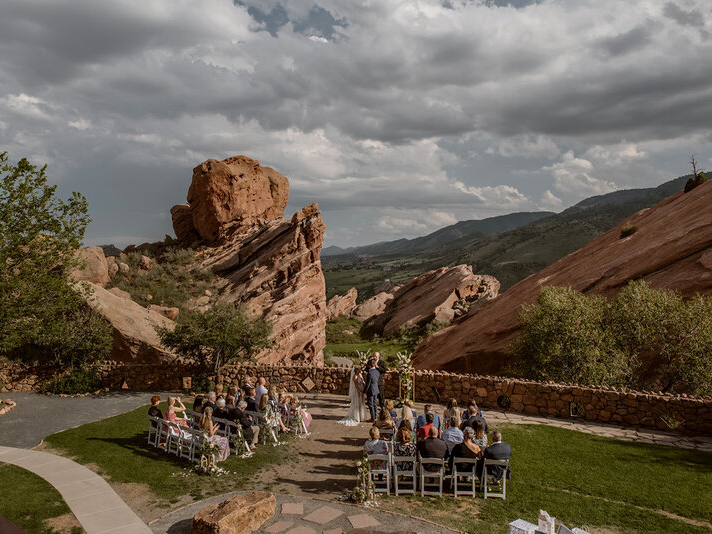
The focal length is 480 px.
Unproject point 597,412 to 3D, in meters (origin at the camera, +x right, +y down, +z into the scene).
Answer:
(8.13, 4.90, 16.37)

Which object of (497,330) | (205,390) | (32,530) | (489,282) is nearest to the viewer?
(32,530)

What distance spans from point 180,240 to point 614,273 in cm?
4382

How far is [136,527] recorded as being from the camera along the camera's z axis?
9267mm

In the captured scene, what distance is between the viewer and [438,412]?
17469 millimetres

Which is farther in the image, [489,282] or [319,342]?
[489,282]

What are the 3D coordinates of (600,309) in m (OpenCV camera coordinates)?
(9.94, 1.73, 19.76)

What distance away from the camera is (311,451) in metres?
14.0

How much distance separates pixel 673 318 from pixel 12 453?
2184 centimetres

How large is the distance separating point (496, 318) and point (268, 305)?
1637 cm

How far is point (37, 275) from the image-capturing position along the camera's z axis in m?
17.8

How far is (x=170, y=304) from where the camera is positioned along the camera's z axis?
3754 cm

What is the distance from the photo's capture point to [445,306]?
49442 mm

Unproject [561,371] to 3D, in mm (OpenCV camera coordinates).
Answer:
(7999, 4073, 18913)

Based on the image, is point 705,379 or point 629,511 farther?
point 705,379

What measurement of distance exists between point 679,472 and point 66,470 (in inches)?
604

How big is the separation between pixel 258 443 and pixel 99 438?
4957 mm

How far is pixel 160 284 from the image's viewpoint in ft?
134

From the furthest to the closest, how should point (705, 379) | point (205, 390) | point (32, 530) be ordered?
point (205, 390)
point (705, 379)
point (32, 530)

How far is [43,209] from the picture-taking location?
1836 centimetres

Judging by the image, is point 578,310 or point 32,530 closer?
point 32,530

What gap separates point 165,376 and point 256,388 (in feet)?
28.4

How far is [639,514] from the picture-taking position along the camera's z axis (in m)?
9.99
